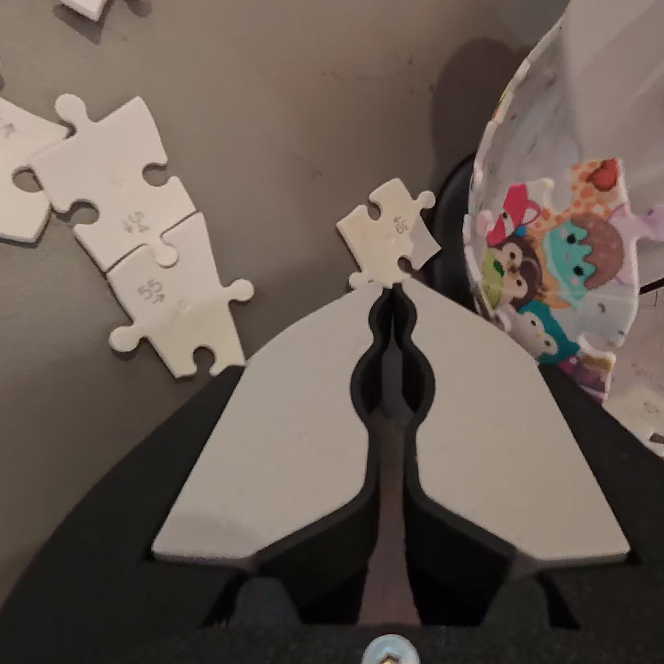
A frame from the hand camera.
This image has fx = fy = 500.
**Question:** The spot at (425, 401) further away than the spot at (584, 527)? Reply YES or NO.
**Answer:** YES.

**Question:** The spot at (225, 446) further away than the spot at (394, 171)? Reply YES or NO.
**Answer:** NO.

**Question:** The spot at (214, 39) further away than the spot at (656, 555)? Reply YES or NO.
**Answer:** YES.

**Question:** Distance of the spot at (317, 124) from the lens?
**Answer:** 5.7 inches.

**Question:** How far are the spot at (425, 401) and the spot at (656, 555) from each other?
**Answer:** 1.7 inches.

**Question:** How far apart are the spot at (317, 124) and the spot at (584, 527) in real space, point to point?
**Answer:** 4.9 inches.

